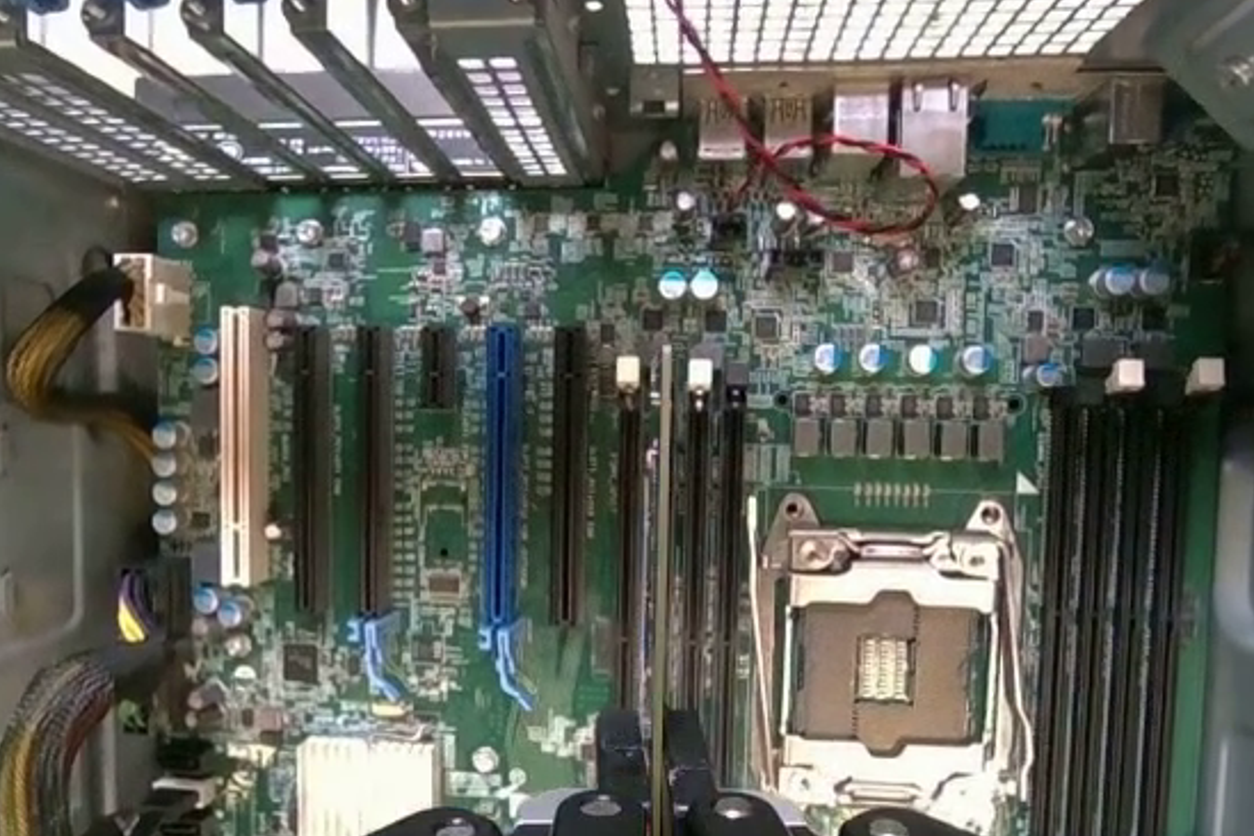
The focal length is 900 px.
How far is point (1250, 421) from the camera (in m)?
0.25
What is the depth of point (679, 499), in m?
0.27
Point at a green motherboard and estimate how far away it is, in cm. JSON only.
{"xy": [430, 519], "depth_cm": 28.3}
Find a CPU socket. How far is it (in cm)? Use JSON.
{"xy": [887, 665], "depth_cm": 26.6}
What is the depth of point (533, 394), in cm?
27.7
